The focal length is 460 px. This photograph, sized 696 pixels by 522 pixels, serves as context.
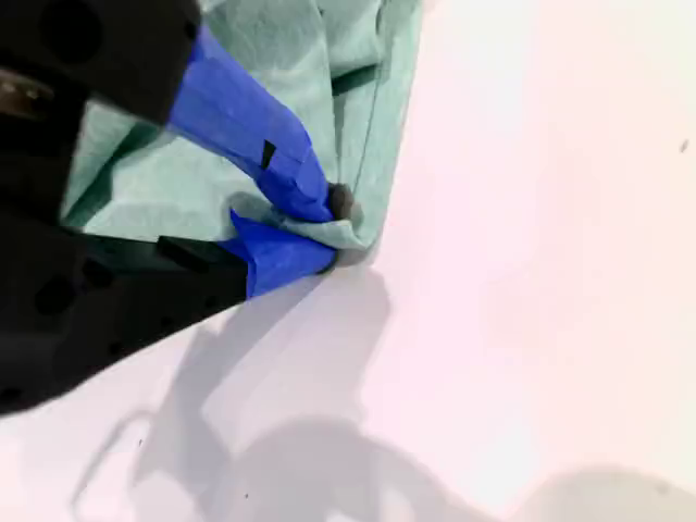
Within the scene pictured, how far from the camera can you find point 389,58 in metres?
0.15

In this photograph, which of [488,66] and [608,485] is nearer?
[608,485]

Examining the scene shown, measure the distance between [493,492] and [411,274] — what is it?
63 millimetres

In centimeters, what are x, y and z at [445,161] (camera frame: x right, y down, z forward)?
(2.2, -3.0, 14.2)

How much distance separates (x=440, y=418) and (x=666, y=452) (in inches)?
1.92

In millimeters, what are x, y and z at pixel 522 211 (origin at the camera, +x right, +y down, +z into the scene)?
(41, -12, 127)

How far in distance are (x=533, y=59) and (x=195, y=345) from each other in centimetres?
15.2

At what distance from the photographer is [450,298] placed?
0.13m

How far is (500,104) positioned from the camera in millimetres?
138

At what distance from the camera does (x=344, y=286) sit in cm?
14.7

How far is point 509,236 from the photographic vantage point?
0.415 feet

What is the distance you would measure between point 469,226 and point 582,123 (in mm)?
41

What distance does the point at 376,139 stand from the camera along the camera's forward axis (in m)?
0.14

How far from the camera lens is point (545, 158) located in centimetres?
12.8

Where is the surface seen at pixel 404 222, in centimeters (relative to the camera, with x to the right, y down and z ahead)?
(1.0, -1.0, 14.3)

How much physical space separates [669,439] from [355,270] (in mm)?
90

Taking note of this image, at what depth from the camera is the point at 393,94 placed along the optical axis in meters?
0.15

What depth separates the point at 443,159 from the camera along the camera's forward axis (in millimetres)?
142

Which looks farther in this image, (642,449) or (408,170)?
(408,170)
